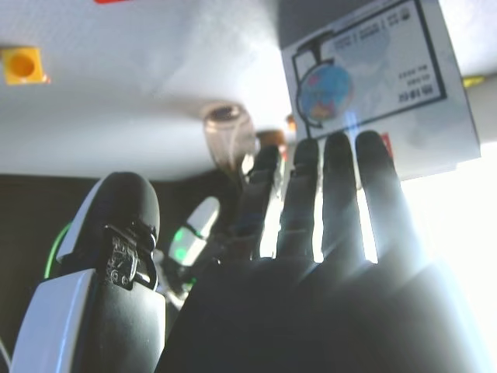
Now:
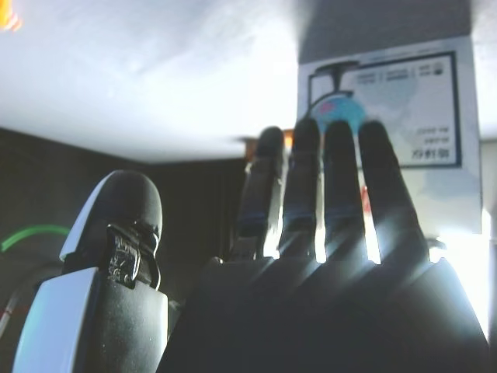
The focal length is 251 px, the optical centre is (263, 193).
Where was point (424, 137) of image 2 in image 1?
[406, 79]
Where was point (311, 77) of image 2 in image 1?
[294, 57]
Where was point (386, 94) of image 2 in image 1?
[363, 51]
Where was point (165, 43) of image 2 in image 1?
[163, 62]
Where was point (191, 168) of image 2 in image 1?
[215, 177]
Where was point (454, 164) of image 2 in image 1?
[440, 96]
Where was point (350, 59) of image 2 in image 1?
[324, 30]
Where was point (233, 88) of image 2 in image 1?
[230, 87]
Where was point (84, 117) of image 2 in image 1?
[113, 149]
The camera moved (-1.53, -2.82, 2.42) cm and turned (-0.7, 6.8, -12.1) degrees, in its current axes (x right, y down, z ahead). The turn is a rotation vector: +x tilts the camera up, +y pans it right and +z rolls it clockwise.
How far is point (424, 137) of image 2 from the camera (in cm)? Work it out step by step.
In image 1: (406, 79)
Lens distortion: small
With the camera's turn undone = (406, 79) rotated by (0.7, -6.8, 12.1) degrees = (389, 110)
Parallax in x = 389 − 424 = -35 px
Pixels from centre = 389 − 263 = 126 px
Depth = (focal length × move right − pixels from centre × move ahead) ÷ parallax = (251 × (-1.53) − 126 × 2.42) ÷ (-35) = (-384.03 − 304.92) ÷ (-35) = -688.95 ÷ (-35) = 19.7 cm
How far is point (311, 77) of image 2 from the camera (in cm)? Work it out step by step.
In image 1: (294, 57)
Lens distortion: small
With the camera's turn undone = (294, 57) rotated by (0.7, -6.8, 12.1) degrees = (292, 61)
Parallax in x = 292 − 311 = -19 px
Pixels from centre = 292 − 263 = 29 px
Depth = (focal length × move right − pixels from centre × move ahead) ÷ parallax = (251 × (-1.53) − 29 × 2.42) ÷ (-19) = (-384.03 − 70.18) ÷ (-19) = -454.21 ÷ (-19) = 23.9 cm
